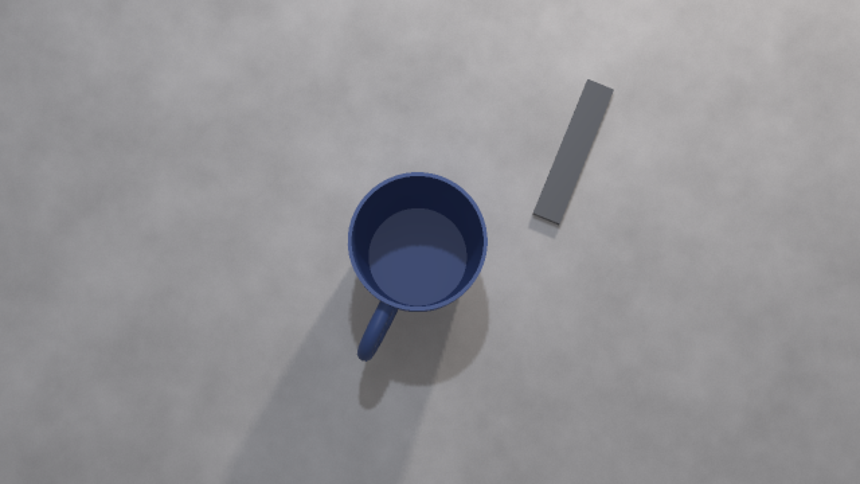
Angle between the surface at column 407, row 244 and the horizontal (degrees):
0
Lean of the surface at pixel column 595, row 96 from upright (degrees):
90
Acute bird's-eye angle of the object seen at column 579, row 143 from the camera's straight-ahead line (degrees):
19
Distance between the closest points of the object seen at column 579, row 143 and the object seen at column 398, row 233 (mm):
46
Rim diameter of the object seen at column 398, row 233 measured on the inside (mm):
79
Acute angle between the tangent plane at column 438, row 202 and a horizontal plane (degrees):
83
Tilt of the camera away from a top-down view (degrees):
8
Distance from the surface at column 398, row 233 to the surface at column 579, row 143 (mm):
135
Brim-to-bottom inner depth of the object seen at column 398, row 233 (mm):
74
